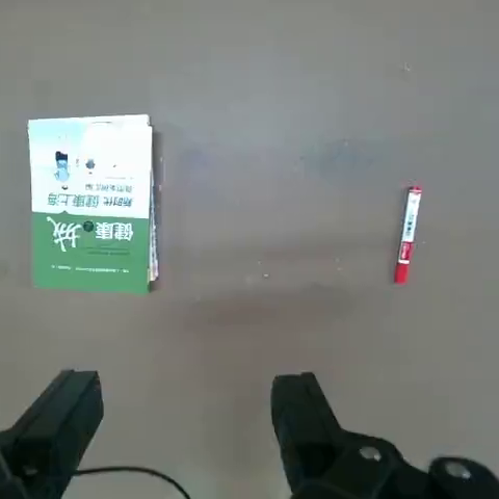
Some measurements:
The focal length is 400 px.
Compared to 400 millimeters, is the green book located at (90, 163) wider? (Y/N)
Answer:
N.
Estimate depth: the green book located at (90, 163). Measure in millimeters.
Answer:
The depth of the green book located at (90, 163) is 561 millimeters.
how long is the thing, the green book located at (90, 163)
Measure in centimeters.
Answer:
Based on the photo, the length of the green book located at (90, 163) is estimated at 24.7 centimeters.
